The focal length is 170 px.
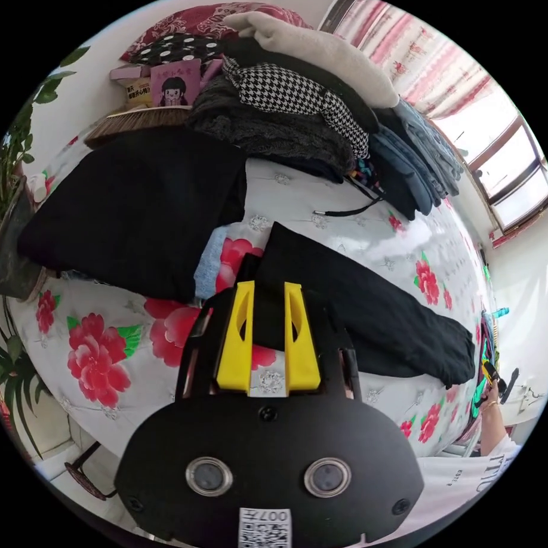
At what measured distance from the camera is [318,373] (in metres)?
0.062

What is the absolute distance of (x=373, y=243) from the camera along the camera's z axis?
332mm

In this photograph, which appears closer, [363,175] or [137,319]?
[137,319]

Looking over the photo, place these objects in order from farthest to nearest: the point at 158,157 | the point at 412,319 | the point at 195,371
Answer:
the point at 412,319 → the point at 158,157 → the point at 195,371

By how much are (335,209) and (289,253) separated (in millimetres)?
171

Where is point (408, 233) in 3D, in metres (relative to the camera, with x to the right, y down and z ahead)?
(0.405, -0.127, 0.408)

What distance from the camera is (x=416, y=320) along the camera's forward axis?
0.289 metres

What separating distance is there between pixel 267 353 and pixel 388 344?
0.723 feet

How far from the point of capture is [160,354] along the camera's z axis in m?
0.167

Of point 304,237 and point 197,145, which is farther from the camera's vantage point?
point 304,237

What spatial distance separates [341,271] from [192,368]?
258 mm

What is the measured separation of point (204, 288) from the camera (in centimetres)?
17.5

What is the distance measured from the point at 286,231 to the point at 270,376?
0.215 meters

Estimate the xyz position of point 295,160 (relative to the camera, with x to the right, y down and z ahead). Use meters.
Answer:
(0.048, -0.248, 0.320)

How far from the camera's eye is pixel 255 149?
0.280 metres

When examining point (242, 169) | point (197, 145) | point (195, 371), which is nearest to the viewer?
point (195, 371)

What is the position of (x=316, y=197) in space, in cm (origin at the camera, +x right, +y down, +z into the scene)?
(8.8, -16.0, 32.7)

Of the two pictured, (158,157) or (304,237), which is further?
(304,237)

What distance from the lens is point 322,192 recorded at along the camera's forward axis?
0.341 metres

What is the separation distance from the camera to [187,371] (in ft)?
0.197

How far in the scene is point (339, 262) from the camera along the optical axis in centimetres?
27.3

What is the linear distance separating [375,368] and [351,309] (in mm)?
117

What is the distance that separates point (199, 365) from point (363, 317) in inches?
10.29
